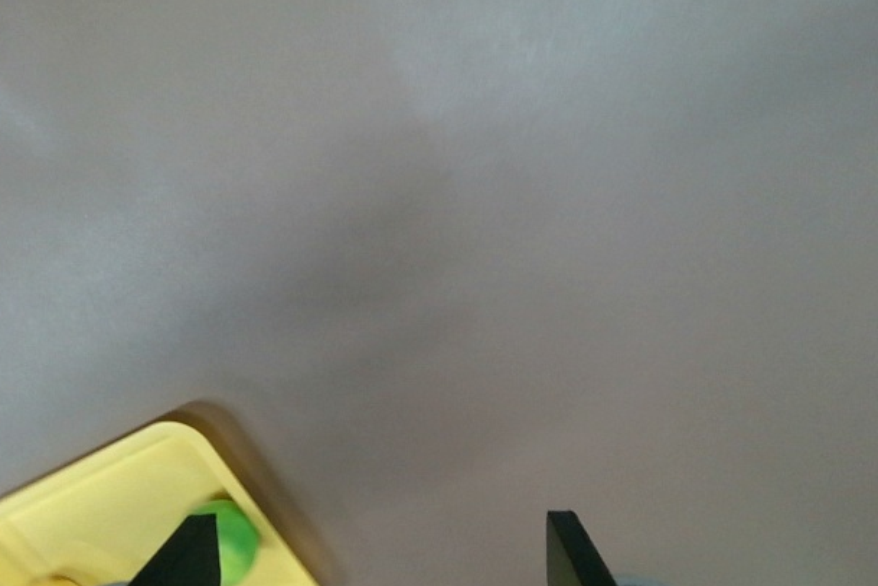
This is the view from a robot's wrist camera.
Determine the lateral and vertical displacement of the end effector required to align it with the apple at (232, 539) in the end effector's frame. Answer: Move 16.2 centimeters left and 18.6 centimeters down.
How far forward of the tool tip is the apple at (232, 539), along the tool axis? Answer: About 33.9 centimeters.
